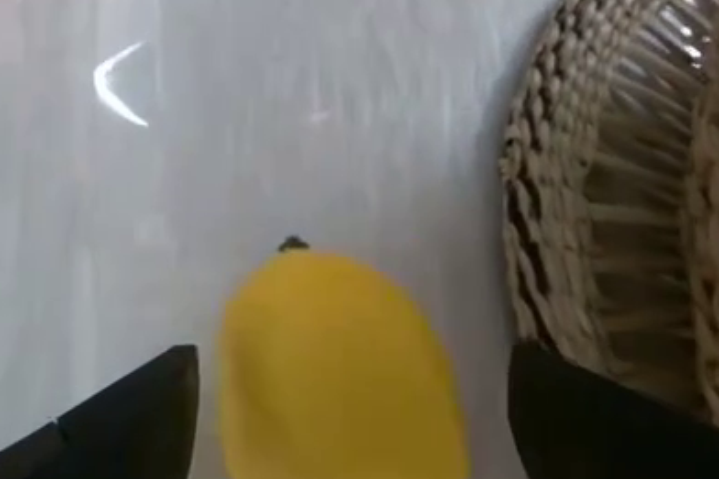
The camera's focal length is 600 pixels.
What's the straight-line gap from fingertip to the woven wicker basket near (600, 122)? Reply in plain English.
Straight-line range from the fingertips to the woven wicker basket near (600, 122): 12.9 cm.
what's the in-plane offset to the lemon near (340, 413) from the tool tip's line
Use a full sentence.
Getting the TCP in line with the lemon near (340, 413) takes 0.5 cm left and 0.6 cm down.
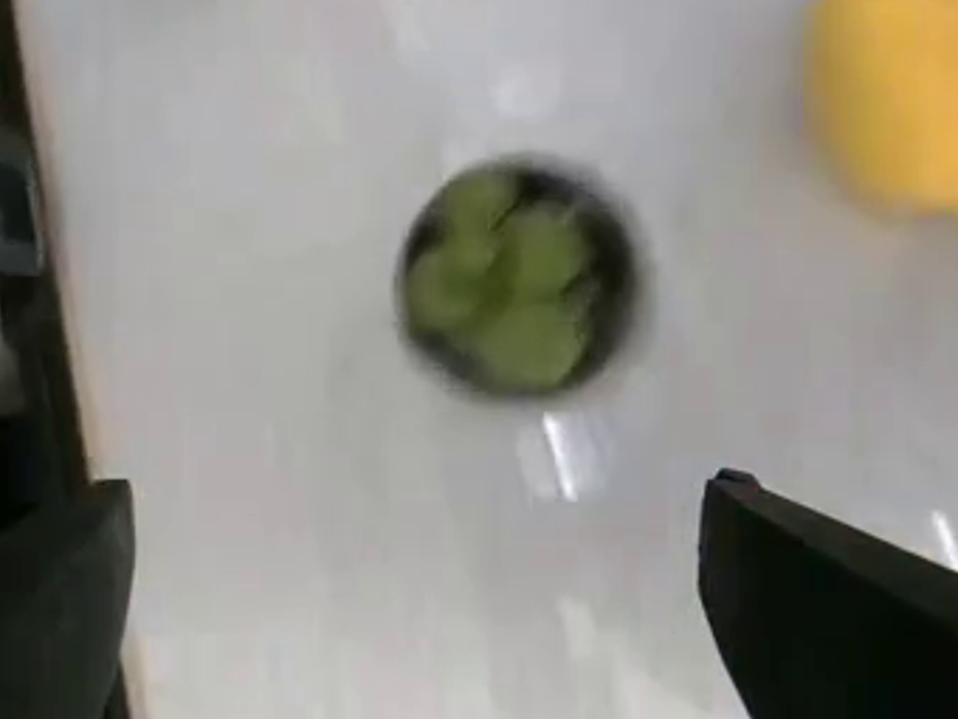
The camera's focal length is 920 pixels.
What's the straight-line gap from fingertip to the lemon near (936, 38)? Reply in plain English.
Straight-line range from the fingertips to the lemon near (936, 38): 17.8 cm.
